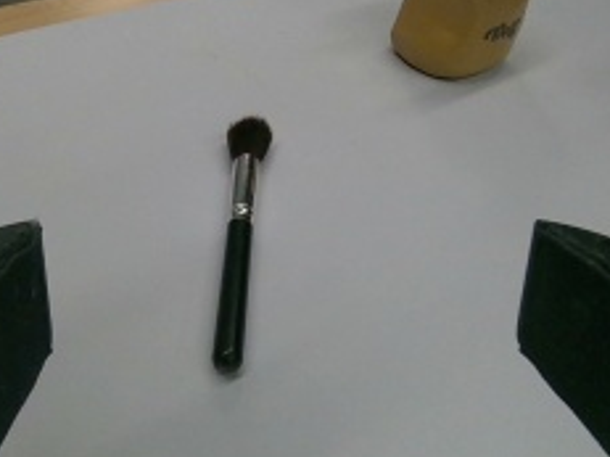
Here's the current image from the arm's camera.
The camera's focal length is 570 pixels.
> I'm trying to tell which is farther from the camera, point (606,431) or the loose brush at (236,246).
loose brush at (236,246)
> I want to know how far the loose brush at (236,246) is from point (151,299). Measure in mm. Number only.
43
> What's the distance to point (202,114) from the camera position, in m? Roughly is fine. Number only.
0.33
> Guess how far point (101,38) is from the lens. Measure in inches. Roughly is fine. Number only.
15
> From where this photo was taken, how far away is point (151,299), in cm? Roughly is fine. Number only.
23
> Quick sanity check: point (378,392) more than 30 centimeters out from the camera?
no
